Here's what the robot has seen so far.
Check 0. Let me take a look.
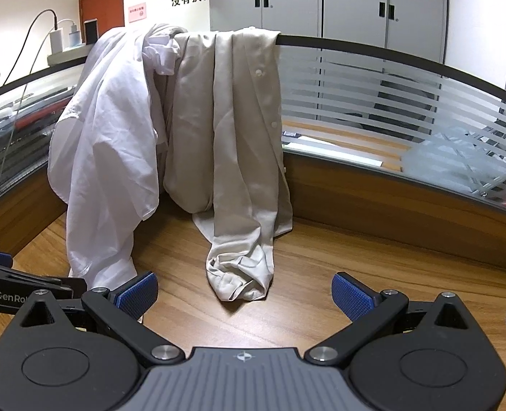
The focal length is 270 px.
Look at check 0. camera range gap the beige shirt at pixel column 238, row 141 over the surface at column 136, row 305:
32.9 centimetres.
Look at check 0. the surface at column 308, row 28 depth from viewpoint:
166.9 centimetres.
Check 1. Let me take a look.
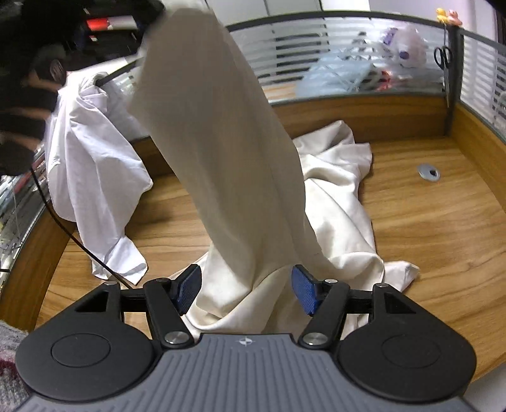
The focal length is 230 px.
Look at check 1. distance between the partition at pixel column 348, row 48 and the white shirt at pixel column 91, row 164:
65.5 centimetres.
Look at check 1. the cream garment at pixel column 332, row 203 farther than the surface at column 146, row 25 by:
28.8 centimetres.
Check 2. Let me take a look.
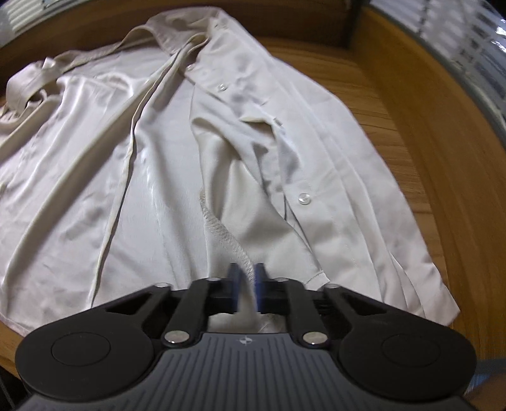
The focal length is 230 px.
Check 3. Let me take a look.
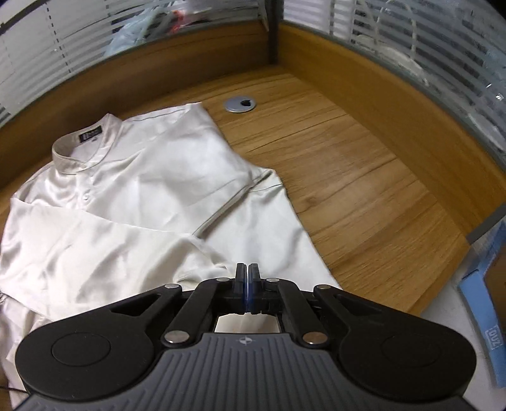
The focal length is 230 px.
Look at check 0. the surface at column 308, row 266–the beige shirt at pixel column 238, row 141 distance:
23.5 centimetres.
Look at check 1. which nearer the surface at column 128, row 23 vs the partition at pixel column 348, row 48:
The surface at column 128, row 23.
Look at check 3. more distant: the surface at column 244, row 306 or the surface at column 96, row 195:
The surface at column 96, row 195.
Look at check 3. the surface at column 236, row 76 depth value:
49.0 centimetres.
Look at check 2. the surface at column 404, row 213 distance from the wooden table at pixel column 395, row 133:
12.7 centimetres.
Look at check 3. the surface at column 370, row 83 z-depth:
31.7 centimetres.
